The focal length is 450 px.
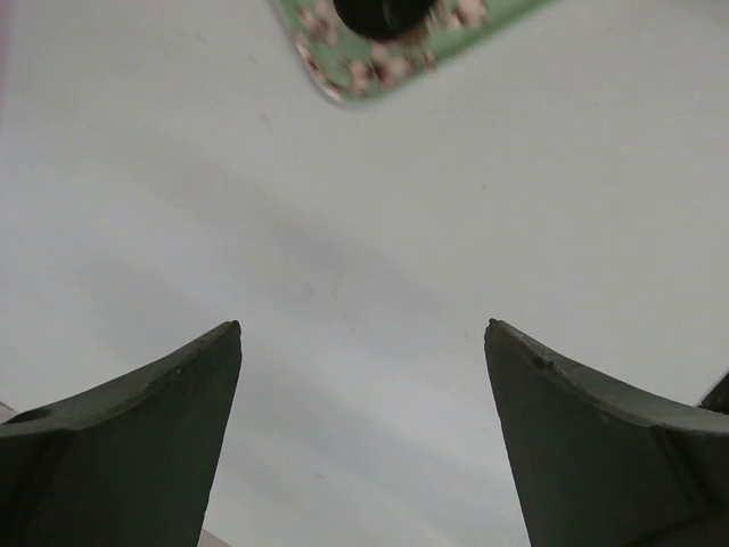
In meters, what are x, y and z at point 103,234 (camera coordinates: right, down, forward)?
(-0.275, -0.044, 0.457)

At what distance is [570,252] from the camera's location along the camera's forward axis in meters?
0.35

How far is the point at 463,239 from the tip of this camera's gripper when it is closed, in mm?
236

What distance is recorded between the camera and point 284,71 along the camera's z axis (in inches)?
14.34

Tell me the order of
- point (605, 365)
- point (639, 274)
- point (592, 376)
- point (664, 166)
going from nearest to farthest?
point (592, 376)
point (664, 166)
point (639, 274)
point (605, 365)

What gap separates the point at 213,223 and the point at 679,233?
1.274 feet

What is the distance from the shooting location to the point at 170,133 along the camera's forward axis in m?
0.41

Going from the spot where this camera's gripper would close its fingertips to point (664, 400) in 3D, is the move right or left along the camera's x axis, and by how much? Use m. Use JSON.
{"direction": "right", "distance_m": 0.057}

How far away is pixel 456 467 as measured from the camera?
0.43 m

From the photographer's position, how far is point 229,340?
13.7cm

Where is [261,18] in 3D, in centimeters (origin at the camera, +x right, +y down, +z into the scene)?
(-8.7, -20.9, 35.7)

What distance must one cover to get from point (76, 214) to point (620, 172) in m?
0.51

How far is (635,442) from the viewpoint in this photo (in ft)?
0.21

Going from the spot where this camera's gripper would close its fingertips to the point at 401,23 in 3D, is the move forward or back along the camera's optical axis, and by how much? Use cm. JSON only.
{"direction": "forward", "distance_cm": 10.3}

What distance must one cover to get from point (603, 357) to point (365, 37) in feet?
0.99

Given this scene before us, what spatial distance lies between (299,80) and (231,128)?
0.07 meters

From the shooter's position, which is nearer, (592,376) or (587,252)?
(592,376)

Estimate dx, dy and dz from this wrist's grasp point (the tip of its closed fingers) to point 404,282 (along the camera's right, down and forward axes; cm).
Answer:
(3.4, -1.3, 23.9)

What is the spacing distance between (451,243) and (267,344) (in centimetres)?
20.9

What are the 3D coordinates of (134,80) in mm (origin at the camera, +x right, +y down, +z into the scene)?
(-212, -178, 400)

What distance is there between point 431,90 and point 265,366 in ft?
0.98

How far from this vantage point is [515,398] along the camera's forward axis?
0.12 meters

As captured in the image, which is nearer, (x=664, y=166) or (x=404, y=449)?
(x=664, y=166)

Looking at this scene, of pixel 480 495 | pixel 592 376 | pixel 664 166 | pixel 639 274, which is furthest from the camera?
pixel 480 495

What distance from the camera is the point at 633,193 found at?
325 millimetres

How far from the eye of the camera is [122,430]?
7.7cm

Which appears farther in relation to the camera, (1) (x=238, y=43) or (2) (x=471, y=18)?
(1) (x=238, y=43)
